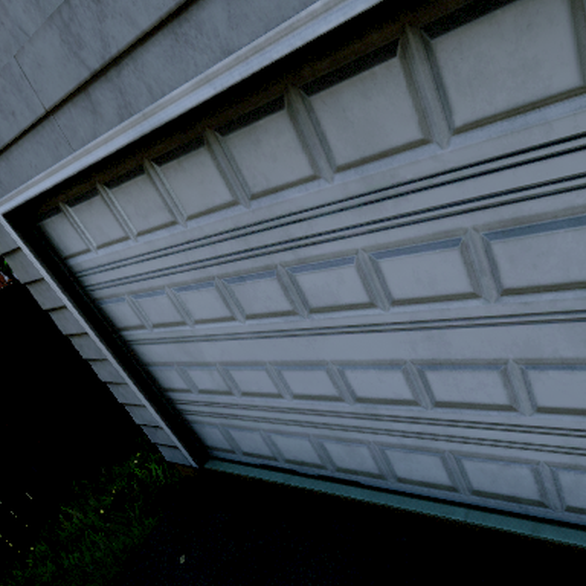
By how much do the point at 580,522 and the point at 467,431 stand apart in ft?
2.43

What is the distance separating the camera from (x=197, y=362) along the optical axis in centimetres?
349

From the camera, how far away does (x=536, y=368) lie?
1.92m

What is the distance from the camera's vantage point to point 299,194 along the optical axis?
2.13 metres

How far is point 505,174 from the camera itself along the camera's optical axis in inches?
62.6

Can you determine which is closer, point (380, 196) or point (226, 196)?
point (380, 196)

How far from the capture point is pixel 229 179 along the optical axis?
7.60 feet

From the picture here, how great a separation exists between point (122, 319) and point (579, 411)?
3.07 metres

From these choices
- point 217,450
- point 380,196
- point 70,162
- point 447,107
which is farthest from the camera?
point 217,450

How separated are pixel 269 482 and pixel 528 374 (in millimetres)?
2448

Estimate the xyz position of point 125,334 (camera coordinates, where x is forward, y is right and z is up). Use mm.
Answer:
(3867, -1264, -340)

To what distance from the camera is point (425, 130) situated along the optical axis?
5.49 feet

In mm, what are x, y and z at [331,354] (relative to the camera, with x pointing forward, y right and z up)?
(2613, 216, -341)

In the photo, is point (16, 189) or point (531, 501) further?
point (16, 189)

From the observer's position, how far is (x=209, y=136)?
224cm

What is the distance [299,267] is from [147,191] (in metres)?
0.95

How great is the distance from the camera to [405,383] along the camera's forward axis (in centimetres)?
241

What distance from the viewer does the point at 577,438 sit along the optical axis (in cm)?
199

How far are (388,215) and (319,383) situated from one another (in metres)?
1.24

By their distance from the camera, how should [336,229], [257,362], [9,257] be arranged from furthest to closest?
[9,257], [257,362], [336,229]

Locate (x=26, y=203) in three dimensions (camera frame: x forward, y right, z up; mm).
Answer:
(3515, -1754, 572)

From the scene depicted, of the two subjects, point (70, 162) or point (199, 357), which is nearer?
point (70, 162)

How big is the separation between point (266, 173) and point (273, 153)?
11cm
